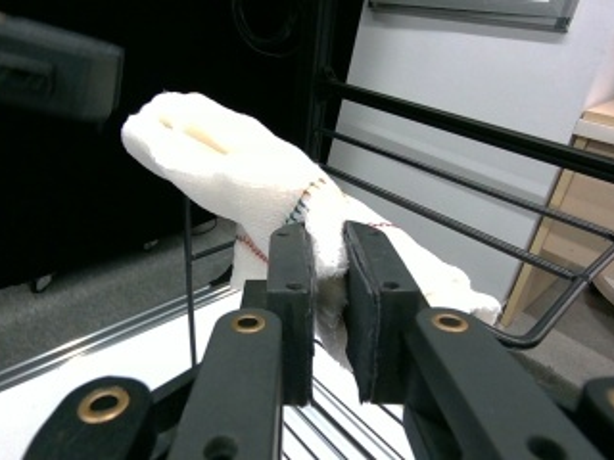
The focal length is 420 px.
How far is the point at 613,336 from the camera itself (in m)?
1.452

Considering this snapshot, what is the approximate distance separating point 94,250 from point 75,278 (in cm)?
15.6

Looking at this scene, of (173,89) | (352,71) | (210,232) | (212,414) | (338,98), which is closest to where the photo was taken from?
(212,414)

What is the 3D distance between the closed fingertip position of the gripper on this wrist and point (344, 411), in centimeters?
33.7

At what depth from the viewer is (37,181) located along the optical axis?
1.212 meters

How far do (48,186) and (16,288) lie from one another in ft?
1.467

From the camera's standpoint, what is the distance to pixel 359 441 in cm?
37.6

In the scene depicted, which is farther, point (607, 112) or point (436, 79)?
point (436, 79)

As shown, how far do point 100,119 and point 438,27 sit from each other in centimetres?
135.9

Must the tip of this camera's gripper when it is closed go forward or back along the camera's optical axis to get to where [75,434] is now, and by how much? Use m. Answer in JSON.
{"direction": "back", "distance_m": 0.064}

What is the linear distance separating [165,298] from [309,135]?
77.3 centimetres

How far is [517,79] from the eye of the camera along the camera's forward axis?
3.846ft

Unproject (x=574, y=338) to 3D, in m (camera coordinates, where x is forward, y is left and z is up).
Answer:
(1.425, -0.894, -0.363)

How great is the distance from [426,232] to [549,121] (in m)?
0.554

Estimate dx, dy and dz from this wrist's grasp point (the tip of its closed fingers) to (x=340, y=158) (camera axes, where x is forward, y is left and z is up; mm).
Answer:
(1650, -136, 309)

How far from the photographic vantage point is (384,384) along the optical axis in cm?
8.1

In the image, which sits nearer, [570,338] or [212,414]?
[212,414]

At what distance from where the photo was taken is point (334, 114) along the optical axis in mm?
1436

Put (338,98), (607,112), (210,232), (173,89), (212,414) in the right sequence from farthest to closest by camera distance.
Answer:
1. (210,232)
2. (338,98)
3. (173,89)
4. (607,112)
5. (212,414)

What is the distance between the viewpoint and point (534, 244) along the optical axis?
51.13 inches

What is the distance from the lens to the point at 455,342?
0.063m

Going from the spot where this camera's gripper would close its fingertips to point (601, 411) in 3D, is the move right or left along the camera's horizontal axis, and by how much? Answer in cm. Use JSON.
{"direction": "right", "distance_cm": 3.1}

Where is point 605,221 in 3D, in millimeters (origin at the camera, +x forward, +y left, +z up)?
(1158, -807, 23)

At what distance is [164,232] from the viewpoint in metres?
1.624

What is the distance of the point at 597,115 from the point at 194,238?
1.464 metres

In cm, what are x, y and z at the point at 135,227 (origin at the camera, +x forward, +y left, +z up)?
(152.3, 63.9, 1.1)
